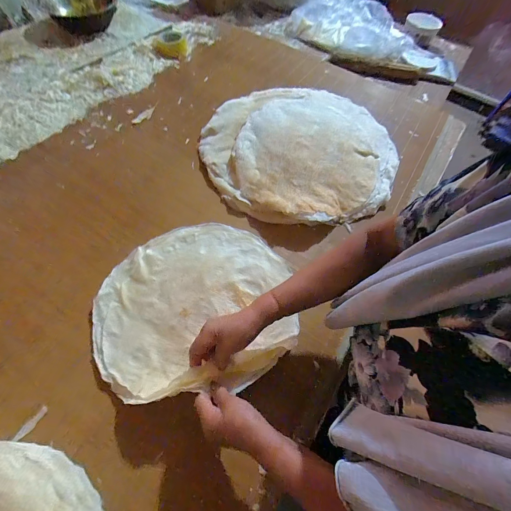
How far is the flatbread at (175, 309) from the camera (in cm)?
47.5
